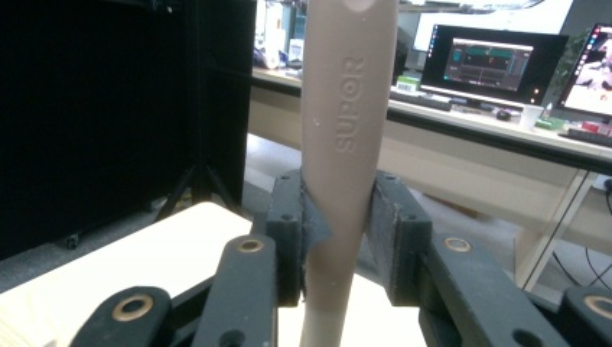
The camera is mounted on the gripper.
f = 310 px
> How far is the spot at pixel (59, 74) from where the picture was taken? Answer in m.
1.04
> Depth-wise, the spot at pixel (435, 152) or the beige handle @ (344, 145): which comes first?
beige handle @ (344, 145)
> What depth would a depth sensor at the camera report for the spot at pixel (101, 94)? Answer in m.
1.16
